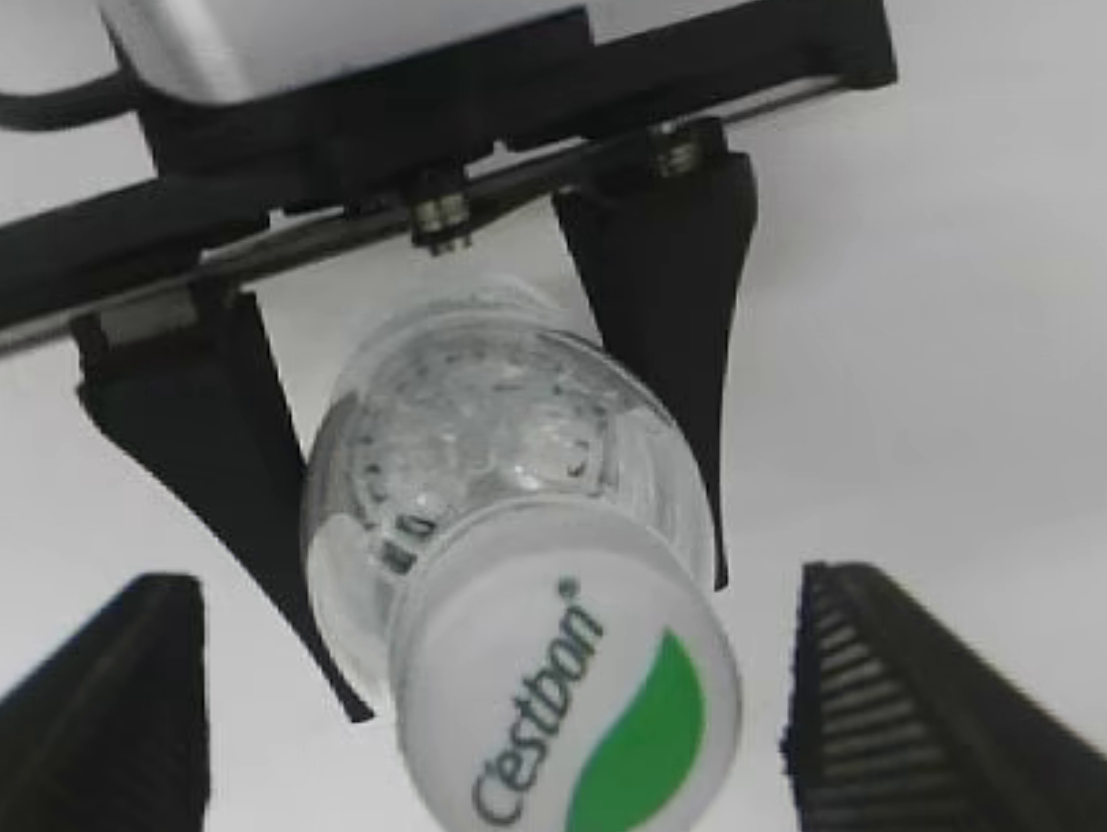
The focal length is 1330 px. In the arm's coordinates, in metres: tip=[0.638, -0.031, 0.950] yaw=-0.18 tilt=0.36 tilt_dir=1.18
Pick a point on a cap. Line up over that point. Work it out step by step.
Cap: at (571, 716)
Going straight down, the gripper lands at: (509, 670)
Error right in the image: about 0.006 m
Error up in the image: about -0.003 m
Image right, in the arm's axes = (cos(yaw), sin(yaw)) = (cos(-0.18), sin(-0.18)) = (0.984, -0.179)
Image up, in the arm's axes = (-sin(yaw), cos(yaw)) = (0.179, 0.984)
Move = error right * image right + error up * image up = 0.006 * (0.984, -0.179) + (-0.003) * (0.179, 0.984) = (0.005, -0.004) m
Target = tip + move = (0.638, -0.031) + (0.005, -0.004) = (0.643, -0.035) m
Length of the move = sqrt(0.005^2 + (-0.004)^2) = 0.006 m
Lined up already (within 0.02 m)? 0.006 < 0.02, so yes
